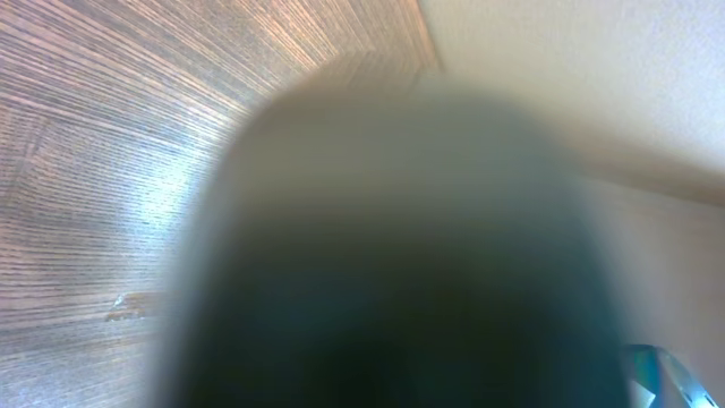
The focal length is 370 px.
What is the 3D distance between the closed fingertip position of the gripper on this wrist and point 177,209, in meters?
0.187

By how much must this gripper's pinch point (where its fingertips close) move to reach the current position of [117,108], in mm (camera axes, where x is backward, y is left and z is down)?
(-92, 126, -84)

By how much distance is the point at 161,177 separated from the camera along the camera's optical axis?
22.1 centimetres

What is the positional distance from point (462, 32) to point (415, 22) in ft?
0.252

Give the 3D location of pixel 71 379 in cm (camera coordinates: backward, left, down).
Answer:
(-20.8, 16.6, 9.9)

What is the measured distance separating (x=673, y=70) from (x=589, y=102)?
13.2 cm

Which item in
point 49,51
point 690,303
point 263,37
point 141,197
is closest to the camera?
point 49,51

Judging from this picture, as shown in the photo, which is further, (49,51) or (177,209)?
(177,209)

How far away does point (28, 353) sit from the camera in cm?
18.4

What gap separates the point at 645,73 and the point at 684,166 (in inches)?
12.66

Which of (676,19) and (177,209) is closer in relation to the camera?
(177,209)

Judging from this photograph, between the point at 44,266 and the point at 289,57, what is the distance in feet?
0.679

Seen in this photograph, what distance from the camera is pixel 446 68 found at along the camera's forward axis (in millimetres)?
606

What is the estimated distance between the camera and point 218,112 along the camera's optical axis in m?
0.243

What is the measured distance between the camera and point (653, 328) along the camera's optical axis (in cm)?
76.6

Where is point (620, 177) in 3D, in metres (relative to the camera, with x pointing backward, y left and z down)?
(-0.804, -0.568, -0.061)

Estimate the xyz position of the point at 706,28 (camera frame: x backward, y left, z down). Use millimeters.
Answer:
(-357, -336, -173)

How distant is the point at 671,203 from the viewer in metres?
0.800

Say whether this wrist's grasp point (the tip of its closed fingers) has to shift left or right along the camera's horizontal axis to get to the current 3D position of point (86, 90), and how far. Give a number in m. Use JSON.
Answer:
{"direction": "left", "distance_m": 0.131}

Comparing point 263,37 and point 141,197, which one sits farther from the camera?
point 263,37

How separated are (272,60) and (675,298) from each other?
930 millimetres

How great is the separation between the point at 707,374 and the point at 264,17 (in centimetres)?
101.7

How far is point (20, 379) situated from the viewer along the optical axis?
185 mm

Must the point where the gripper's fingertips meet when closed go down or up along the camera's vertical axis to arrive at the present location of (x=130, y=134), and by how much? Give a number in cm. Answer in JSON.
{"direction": "up", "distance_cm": 7.2}

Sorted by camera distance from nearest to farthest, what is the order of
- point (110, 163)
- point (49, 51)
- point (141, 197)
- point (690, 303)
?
1. point (49, 51)
2. point (110, 163)
3. point (141, 197)
4. point (690, 303)

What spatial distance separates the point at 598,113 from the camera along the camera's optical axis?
581mm

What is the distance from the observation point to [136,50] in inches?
7.39
